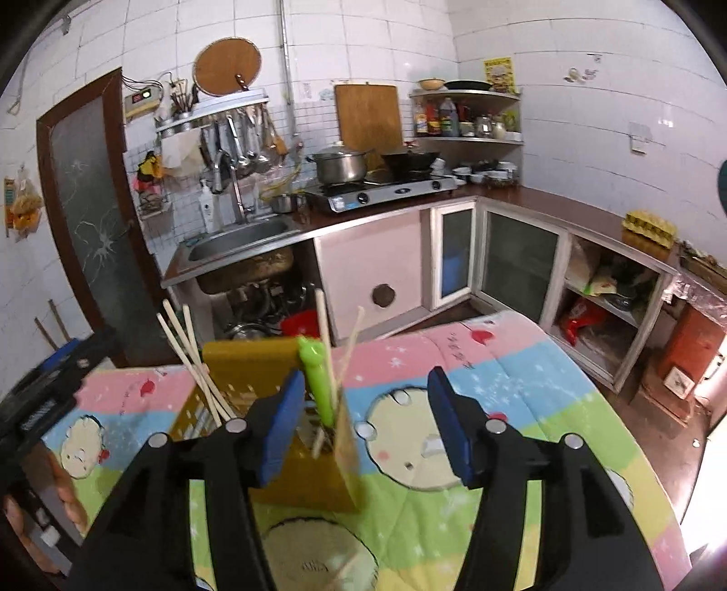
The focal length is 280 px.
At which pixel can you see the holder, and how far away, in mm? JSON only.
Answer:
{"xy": [314, 473], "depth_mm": 176}

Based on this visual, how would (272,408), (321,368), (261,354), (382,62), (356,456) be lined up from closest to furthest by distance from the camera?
(272,408) → (321,368) → (261,354) → (356,456) → (382,62)

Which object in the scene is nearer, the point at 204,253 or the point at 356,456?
the point at 356,456

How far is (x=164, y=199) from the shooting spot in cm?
108.4

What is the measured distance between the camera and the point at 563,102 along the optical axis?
103.2 centimetres

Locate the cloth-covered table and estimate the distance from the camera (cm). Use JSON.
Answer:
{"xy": [522, 409], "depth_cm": 28.8}

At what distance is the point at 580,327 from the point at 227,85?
7.245 feet

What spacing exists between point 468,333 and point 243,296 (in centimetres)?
137.8

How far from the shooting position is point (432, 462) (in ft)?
0.849

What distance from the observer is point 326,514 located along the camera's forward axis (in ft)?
0.729

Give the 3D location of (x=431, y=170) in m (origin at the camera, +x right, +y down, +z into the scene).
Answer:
(0.364, -0.697, 1.382)

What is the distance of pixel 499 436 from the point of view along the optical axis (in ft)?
0.222

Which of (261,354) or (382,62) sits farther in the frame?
(382,62)

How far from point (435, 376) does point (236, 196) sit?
143.0 cm

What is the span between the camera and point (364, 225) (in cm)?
118.4

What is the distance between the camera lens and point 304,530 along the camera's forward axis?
0.673ft

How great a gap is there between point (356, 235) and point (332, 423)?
1.046m

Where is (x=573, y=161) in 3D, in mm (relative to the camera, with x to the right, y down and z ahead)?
(1263, -828, 1189)

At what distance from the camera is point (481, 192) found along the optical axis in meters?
1.405

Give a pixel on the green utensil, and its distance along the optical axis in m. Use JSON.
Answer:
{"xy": [317, 382], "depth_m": 0.201}
